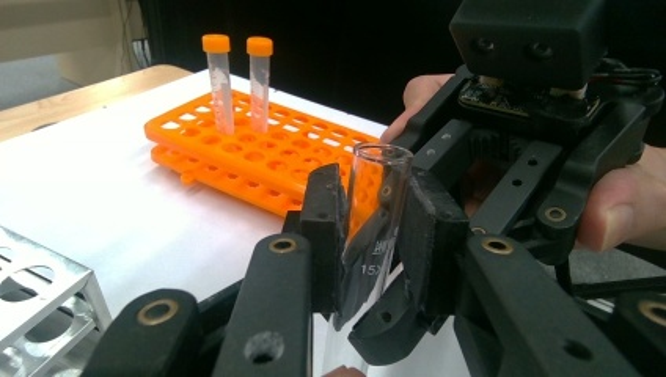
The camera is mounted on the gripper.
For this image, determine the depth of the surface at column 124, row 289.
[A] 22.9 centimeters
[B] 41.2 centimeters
[A]
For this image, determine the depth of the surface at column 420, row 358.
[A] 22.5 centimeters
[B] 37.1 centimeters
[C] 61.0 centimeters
[A]
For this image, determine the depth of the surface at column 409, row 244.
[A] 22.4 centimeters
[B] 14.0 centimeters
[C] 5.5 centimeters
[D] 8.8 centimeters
[D]
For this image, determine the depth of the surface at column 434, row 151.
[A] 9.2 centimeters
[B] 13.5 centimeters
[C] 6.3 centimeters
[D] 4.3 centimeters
[B]
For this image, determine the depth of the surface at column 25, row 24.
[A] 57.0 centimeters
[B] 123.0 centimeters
[B]
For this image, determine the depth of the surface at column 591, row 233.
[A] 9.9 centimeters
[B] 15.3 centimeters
[A]
